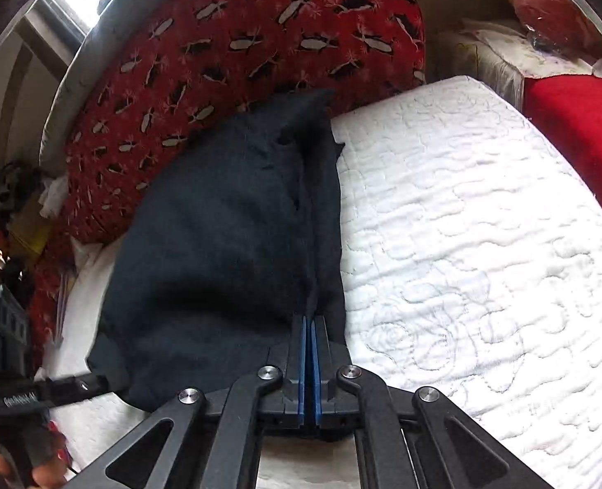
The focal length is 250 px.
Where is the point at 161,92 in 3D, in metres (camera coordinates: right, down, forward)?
(-0.222, -0.245, 0.305)

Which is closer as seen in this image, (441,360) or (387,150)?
(441,360)

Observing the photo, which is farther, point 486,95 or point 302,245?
point 486,95

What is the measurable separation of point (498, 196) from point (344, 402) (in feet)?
0.460

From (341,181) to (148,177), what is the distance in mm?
428

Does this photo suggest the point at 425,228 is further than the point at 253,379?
Yes

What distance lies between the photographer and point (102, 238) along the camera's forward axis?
1.941ft

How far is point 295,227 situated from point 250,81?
0.291m

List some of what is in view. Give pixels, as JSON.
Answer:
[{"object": "garment", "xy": [217, 243]}]

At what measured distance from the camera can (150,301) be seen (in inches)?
5.21

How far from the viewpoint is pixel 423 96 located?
21.7 centimetres

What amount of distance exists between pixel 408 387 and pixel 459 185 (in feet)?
0.400

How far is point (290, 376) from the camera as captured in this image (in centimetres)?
7.5

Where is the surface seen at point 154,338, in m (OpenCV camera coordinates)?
(-0.090, 0.056, 0.128)

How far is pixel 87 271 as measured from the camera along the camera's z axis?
570 mm

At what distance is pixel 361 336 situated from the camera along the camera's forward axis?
0.386ft

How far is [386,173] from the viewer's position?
0.172m

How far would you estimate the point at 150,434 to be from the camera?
0.149ft
